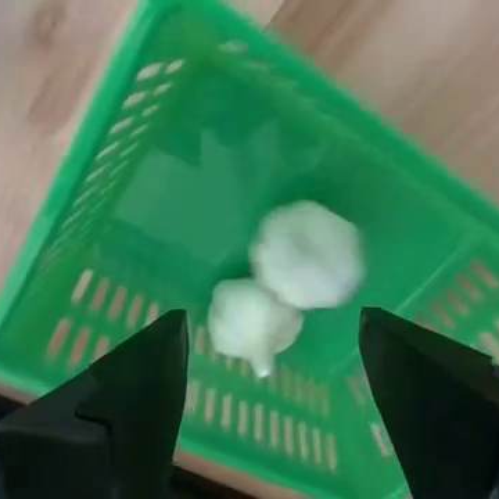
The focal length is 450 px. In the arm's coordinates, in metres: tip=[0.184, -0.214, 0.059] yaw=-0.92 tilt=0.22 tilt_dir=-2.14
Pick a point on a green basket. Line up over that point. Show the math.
Green basket: at (223, 136)
Going straight down, the gripper lands at: (249, 236)
Error right in the image ≈ -0.007 m
Error up in the image ≈ 0.029 m
Image right, in the arm's axes = (cos(yaw), sin(yaw)) = (cos(-0.92), sin(-0.92)) = (0.606, -0.796)
Image up, in the arm's axes = (-sin(yaw), cos(yaw)) = (0.796, 0.606)
Move = error right × image right + error up × image up = -0.007 × (0.606, -0.796) + 0.029 × (0.796, 0.606) = (0.019, 0.023) m
Target = tip + move = (0.184, -0.214) + (0.019, 0.023) = (0.203, -0.191) m
Length of the move = √(0.019² + 0.023²) = 0.030 m
Lined up before the move (within 0.02 m)? 0.030 ≥ 0.02, so no
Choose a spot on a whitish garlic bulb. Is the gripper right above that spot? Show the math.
Whitish garlic bulb: at (255, 326)
Going straight down, the gripper lands at: (249, 236)
Error right in the image ≈ 0.002 m
Error up in the image ≈ -0.029 m
Image right, in the arm's axes = (cos(yaw), sin(yaw)) = (cos(-0.92), sin(-0.92)) = (0.606, -0.796)
Image up, in the arm's axes = (-sin(yaw), cos(yaw)) = (0.796, 0.606)
Move = error right × image right + error up × image up = 0.002 × (0.606, -0.796) + (-0.029) × (0.796, 0.606) = (-0.022, -0.019) m
Target = tip + move = (0.184, -0.214) + (-0.022, -0.019) = (0.162, -0.233) m
Length of the move = √((-0.022)² + (-0.019)²) = 0.029 m
Lined up (within 0.02 m)? 0.029 ≥ 0.02, so no
